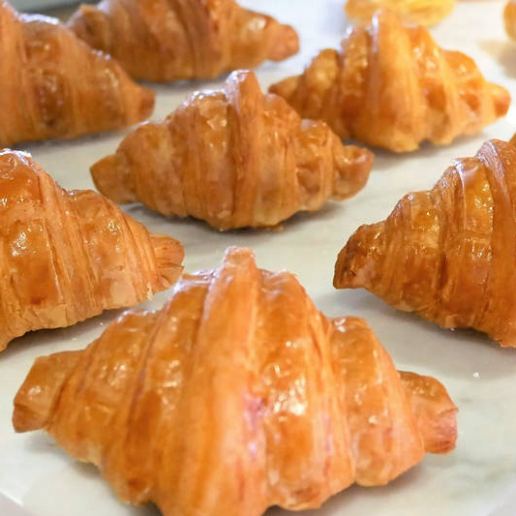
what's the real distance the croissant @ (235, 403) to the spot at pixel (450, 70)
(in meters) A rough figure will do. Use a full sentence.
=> A string stretched from the croissant @ (235, 403) to the spot at pixel (450, 70) would measure 0.29 m.
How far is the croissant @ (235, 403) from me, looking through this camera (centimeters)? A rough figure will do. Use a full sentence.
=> Along the camera's viewing axis, the croissant @ (235, 403) is 47 cm out.
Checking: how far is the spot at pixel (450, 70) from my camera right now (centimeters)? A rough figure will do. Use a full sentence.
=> Along the camera's viewing axis, the spot at pixel (450, 70) is 71 cm out.
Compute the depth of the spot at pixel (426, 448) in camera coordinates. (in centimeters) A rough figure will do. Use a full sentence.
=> The spot at pixel (426, 448) lies at roughly 50 cm from the camera.
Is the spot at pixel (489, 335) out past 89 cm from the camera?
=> no
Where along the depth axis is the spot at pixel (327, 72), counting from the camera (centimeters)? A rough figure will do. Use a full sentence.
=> Measured from the camera, the spot at pixel (327, 72) is 71 cm away.
